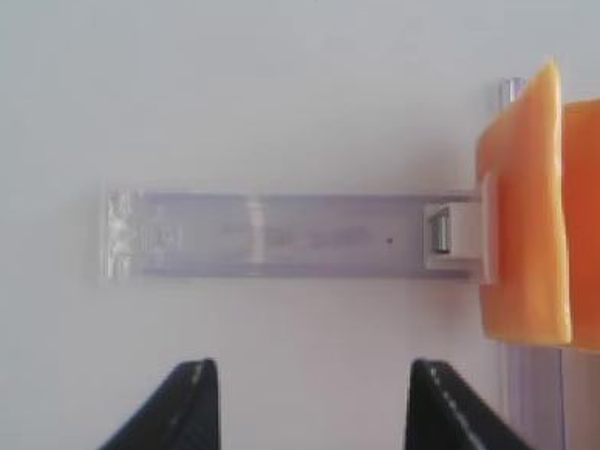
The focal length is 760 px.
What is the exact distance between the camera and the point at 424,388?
0.344ft

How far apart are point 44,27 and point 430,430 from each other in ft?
0.925

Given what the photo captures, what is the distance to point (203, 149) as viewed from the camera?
321 millimetres

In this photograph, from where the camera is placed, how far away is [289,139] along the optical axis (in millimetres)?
321

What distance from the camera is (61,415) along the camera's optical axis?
1.019 feet

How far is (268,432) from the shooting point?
311 mm

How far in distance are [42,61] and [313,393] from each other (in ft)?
0.593

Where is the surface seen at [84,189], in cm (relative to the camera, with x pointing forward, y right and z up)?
(31.9, -9.0, 1.5)

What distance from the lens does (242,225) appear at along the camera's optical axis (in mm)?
318

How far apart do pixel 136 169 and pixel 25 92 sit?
0.058 m

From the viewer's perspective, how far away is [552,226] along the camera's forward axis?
8.72 inches

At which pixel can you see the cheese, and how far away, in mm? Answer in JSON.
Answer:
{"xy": [594, 229], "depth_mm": 262}

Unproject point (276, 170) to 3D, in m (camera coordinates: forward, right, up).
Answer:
(0.320, -0.010, 0.023)

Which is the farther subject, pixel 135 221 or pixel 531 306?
pixel 135 221

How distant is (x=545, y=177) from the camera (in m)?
0.224

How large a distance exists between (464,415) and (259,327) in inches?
8.76

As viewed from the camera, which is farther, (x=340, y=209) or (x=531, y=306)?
(x=340, y=209)
